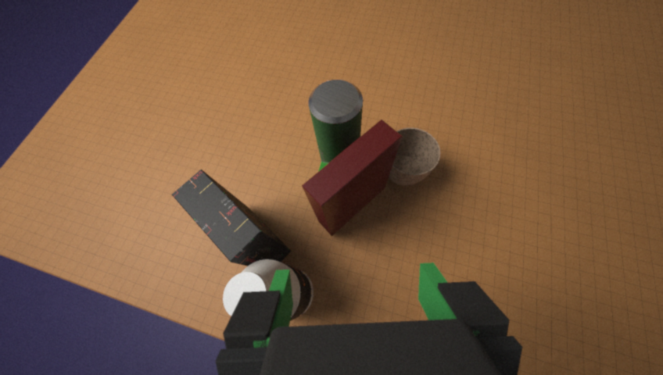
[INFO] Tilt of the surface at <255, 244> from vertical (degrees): 0°
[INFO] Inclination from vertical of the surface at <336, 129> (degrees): 0°
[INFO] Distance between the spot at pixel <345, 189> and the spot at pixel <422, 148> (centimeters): 16.3 centimetres
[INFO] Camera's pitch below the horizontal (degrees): 68°
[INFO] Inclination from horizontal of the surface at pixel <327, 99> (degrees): 0°
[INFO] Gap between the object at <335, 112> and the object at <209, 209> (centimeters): 10.8 centimetres
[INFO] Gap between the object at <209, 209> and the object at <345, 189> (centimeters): 5.0 centimetres
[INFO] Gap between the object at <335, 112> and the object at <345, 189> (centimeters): 1.9 centimetres
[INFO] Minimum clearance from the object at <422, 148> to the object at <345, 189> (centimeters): 0.4 centimetres
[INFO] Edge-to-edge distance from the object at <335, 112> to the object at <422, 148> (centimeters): 3.0 centimetres
